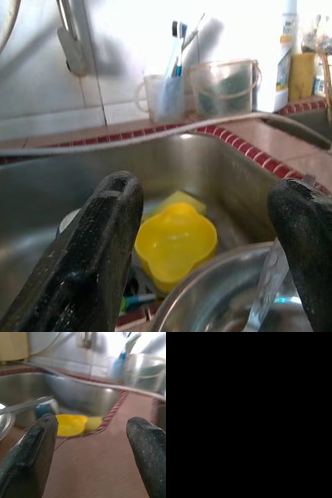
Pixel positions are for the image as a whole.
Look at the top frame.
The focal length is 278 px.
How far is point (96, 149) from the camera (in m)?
0.44
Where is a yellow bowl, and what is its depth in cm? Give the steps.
Location: (173, 242)
Edges: (142, 268), (205, 217)
Size in the image = sqrt((205 - 142)^2 + (268 - 217)^2) = 81 px
Physical size: about 10.9 cm
Depth = focal length * physical size / size in the image = 278 * 10.9 / 81 = 37.4 cm
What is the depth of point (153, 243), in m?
0.39
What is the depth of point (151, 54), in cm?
50.5
